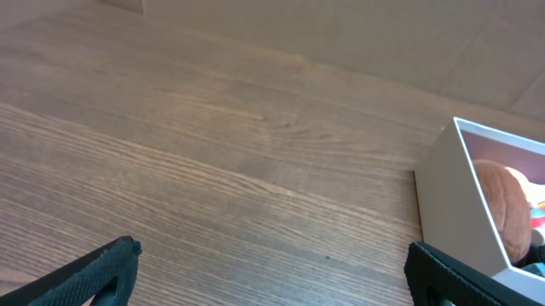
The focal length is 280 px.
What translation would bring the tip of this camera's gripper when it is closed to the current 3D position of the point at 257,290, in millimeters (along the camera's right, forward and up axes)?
(-13, 139, -83)

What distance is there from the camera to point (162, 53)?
50.2cm

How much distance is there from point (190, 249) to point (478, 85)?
0.618m

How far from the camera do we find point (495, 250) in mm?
199

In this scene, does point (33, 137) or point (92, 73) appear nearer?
point (33, 137)

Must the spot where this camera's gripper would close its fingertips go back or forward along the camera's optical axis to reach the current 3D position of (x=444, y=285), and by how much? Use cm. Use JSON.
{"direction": "back", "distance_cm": 2.0}

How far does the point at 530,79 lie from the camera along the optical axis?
0.525 m

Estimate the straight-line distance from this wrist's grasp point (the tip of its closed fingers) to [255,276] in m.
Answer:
0.165

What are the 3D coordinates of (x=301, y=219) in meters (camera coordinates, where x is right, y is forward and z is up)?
(0.030, 0.294, -0.070)

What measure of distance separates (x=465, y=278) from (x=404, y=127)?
1.435ft

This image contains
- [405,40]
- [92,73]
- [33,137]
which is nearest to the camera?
[33,137]

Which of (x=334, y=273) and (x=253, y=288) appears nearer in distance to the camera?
(x=253, y=288)

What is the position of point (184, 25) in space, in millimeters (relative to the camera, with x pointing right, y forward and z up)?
(-198, 608, 285)

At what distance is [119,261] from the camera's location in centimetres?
8.4

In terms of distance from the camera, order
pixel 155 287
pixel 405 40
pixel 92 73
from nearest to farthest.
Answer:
pixel 155 287 → pixel 92 73 → pixel 405 40

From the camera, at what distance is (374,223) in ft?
1.007

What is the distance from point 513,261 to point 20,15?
774mm

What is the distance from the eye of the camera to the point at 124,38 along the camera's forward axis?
51.8cm

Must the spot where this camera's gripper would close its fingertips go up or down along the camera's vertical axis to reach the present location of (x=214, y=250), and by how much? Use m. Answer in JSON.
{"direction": "down", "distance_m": 0.055}

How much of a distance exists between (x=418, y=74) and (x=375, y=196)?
360 mm

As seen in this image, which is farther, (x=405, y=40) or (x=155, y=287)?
(x=405, y=40)

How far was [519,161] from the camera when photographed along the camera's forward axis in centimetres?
33.3

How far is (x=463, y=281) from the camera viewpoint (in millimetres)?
68

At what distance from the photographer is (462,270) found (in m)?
0.071

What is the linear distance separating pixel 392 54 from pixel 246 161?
0.403 m

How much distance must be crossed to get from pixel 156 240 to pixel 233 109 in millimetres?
225

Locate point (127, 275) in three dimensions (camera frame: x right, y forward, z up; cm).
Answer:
(-4.8, 8.9, -4.0)
